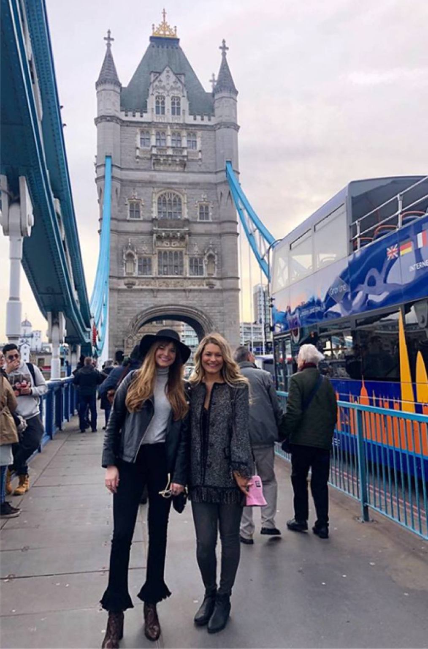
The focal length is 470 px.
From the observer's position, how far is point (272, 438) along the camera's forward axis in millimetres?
3797

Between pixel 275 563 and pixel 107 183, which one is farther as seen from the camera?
pixel 107 183

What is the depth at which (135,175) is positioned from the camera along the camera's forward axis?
39406mm

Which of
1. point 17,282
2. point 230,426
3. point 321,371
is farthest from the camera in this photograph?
point 321,371

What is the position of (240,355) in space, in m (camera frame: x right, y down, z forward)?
(0.22, 0.26, 3.92)

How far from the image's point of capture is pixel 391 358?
5.83 meters

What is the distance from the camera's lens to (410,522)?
3.96 meters

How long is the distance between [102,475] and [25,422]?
142 centimetres

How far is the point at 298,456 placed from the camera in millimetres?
3834

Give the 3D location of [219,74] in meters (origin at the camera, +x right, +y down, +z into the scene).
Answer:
(0.48, -22.65, 42.62)

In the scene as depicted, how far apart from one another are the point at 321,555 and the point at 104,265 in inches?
1262

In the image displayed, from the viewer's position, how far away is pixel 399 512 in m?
3.77

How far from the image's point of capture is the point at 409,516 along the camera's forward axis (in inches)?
161

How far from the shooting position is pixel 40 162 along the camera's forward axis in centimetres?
651

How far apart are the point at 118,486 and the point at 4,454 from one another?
2.19 meters

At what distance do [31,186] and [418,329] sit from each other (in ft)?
18.7

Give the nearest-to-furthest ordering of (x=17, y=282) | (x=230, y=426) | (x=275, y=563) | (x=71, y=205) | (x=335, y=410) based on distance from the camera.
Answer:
(x=230, y=426) → (x=275, y=563) → (x=335, y=410) → (x=17, y=282) → (x=71, y=205)

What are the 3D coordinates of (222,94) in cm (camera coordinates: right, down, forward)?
(73, -2045, 4166)

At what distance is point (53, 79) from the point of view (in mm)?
7738

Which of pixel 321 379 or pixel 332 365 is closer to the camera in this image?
pixel 321 379

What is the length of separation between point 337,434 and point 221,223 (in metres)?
35.8

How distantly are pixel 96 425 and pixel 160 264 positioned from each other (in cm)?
2895

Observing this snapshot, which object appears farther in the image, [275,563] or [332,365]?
[332,365]
